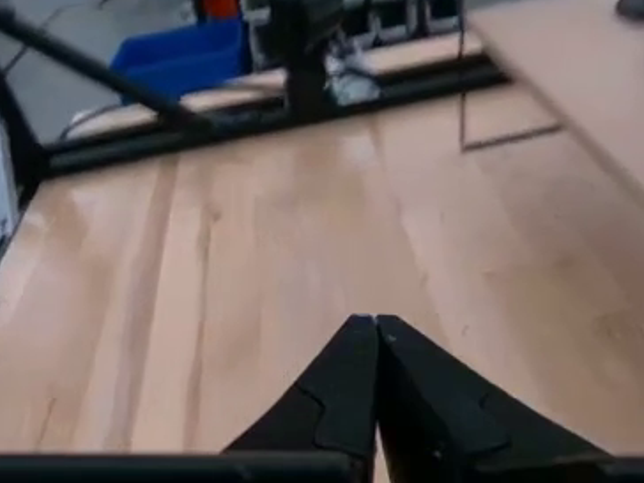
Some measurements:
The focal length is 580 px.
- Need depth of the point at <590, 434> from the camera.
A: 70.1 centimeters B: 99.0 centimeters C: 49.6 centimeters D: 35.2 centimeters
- D
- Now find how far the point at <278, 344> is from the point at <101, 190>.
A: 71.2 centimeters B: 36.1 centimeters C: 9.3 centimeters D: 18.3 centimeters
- B
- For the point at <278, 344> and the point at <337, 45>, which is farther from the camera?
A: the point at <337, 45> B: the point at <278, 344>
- A
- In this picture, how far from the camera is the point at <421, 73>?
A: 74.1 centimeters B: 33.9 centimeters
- A
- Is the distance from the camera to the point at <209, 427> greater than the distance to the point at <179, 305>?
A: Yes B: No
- B
